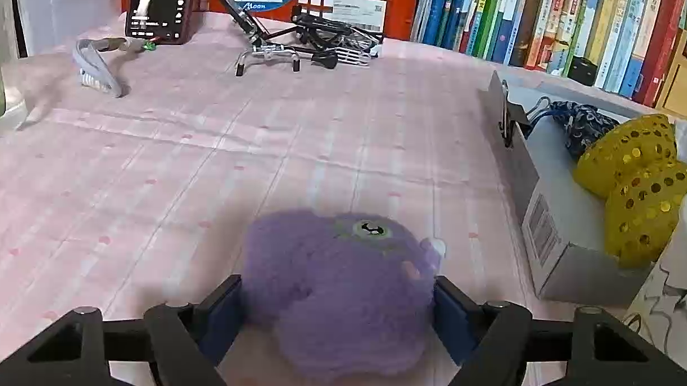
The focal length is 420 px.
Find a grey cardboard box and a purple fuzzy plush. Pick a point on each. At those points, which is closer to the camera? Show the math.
Grey cardboard box: at (533, 181), depth ≈ 21.2 cm
Purple fuzzy plush: at (344, 289), depth ≈ 12.7 cm
Compare the depths: 12.7 < 21.2
Closer: purple fuzzy plush
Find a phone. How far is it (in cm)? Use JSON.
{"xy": [162, 11], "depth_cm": 39.8}
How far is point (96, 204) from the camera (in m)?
0.196
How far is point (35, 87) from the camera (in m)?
0.295
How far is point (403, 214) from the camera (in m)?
0.219
